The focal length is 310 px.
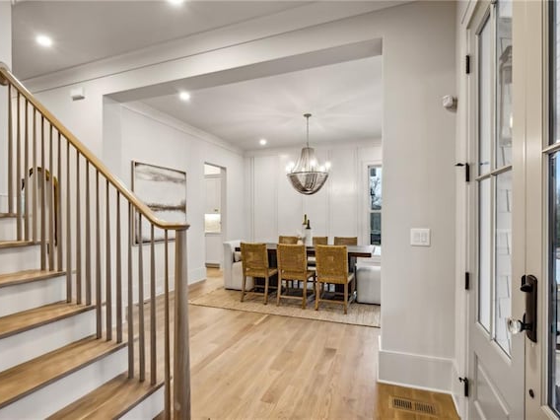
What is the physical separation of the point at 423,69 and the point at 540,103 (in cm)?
149

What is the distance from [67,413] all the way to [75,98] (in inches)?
120

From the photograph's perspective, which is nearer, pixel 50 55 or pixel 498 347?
pixel 498 347

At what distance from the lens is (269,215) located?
7.31 metres

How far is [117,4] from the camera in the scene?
90.4 inches

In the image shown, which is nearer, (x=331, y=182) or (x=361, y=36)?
(x=361, y=36)

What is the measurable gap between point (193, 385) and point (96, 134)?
266cm

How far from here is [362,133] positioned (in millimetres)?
6056

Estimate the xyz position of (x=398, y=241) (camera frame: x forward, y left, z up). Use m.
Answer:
(2.28, -0.87, -0.23)

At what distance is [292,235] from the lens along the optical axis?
23.4 ft

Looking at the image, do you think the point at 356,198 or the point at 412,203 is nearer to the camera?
the point at 412,203

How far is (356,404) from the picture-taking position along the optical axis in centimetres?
209

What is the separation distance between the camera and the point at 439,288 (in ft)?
7.16

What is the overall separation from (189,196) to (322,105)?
2782 millimetres

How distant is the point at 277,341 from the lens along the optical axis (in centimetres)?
311

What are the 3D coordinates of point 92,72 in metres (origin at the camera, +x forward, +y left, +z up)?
(3.16, 1.98, 1.45)

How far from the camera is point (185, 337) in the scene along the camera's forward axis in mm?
1706

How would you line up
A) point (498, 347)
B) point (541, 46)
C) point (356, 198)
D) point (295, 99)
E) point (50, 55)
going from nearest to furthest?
point (541, 46), point (498, 347), point (50, 55), point (295, 99), point (356, 198)

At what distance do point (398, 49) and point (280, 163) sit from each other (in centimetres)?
502

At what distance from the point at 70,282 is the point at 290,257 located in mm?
2679

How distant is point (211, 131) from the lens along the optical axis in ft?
19.2

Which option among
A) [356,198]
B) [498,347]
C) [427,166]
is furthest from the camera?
[356,198]

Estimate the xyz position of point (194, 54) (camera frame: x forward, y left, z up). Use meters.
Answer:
(2.77, 0.78, 1.42)
